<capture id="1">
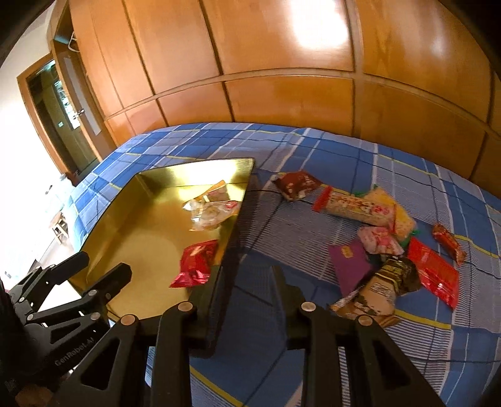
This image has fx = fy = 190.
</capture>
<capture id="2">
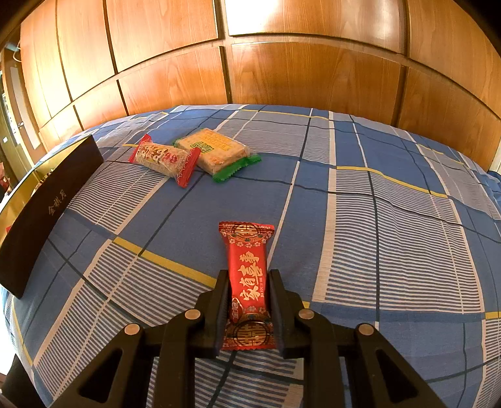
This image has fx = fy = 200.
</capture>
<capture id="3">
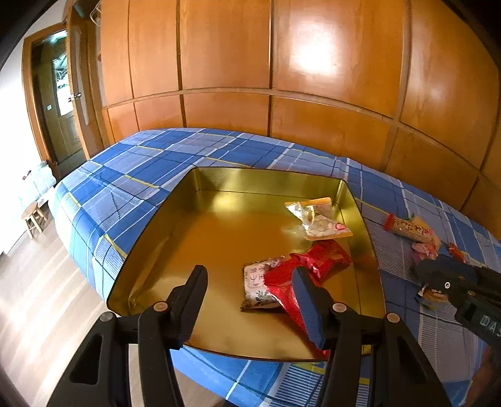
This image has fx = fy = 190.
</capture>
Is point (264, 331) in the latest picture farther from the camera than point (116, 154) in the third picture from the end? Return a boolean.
False

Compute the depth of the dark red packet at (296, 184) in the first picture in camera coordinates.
Approximately 26.5 centimeters.

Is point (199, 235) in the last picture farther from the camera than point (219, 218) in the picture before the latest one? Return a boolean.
True

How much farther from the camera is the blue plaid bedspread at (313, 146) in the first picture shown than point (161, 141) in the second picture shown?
8.5 centimeters.

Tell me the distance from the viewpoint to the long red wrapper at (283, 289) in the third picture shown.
Approximately 18.0 centimeters.

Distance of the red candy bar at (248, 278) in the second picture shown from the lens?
Approximately 10.5 centimeters.

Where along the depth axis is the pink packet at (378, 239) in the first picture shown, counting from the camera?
Approximately 18.7 centimeters.

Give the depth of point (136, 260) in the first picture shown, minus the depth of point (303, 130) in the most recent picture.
-26.7 centimeters.

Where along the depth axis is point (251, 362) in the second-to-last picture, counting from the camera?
Approximately 7.9 centimeters.

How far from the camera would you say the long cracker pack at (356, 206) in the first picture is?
Approximately 21.7 centimeters.

